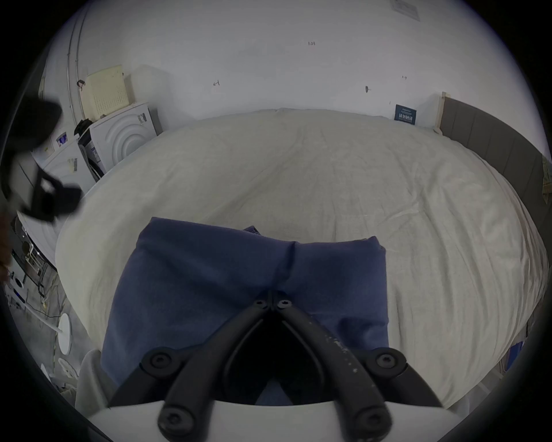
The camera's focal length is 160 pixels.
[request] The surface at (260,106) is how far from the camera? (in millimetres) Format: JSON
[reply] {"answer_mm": 897}
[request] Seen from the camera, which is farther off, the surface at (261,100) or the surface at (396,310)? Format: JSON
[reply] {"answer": "surface at (261,100)"}
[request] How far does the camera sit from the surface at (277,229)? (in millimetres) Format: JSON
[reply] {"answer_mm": 174}
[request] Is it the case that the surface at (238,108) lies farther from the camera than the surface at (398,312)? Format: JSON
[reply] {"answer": true}
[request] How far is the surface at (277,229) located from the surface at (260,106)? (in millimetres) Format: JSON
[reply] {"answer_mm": 1054}
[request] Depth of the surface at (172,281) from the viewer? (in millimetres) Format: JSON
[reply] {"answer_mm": 102}
